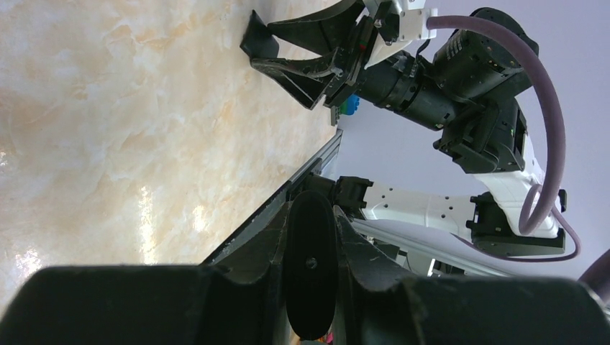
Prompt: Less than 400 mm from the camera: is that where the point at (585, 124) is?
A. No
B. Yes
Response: A.

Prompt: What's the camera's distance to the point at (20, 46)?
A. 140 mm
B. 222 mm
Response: A.

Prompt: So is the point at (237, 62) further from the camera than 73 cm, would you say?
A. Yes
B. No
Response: B.

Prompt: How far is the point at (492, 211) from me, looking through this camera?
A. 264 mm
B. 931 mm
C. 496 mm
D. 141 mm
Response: C.

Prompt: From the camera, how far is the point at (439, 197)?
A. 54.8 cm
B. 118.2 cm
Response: A.

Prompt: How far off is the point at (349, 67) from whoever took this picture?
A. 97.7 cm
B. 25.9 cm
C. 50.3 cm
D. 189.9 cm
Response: B.

